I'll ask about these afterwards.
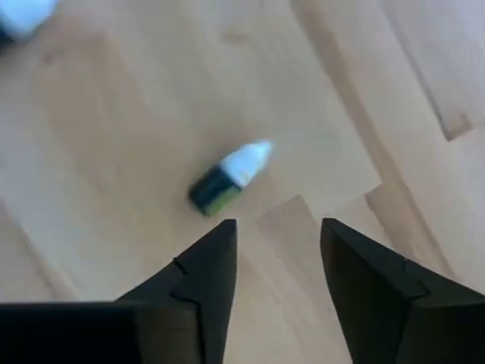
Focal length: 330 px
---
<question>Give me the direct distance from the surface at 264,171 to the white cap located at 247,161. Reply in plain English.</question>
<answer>Around 14 mm.</answer>
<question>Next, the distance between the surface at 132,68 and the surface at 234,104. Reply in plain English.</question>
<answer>The distance is about 54 mm.</answer>
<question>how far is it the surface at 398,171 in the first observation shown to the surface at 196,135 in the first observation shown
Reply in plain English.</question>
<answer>Roughly 113 mm.</answer>
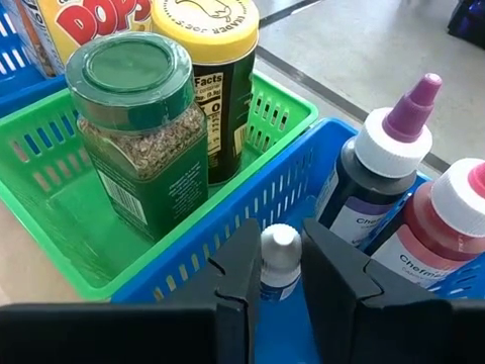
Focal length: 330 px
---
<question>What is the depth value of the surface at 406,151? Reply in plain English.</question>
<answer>Its depth is about 122 mm.</answer>
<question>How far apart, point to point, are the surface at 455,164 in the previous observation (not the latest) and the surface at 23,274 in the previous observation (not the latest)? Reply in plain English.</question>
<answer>About 245 mm apart.</answer>
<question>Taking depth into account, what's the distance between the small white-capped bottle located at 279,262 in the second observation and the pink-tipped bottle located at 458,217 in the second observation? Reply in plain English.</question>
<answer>Close to 69 mm.</answer>
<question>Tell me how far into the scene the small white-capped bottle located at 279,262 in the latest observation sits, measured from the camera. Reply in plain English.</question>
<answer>I'd say 104 mm.</answer>
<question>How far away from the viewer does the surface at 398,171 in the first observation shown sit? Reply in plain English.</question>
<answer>That's 181 mm.</answer>
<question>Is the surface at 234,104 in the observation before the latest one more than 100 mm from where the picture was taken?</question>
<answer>yes</answer>
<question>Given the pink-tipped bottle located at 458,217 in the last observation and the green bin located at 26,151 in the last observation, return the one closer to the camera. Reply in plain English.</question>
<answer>The pink-tipped bottle is nearer.</answer>
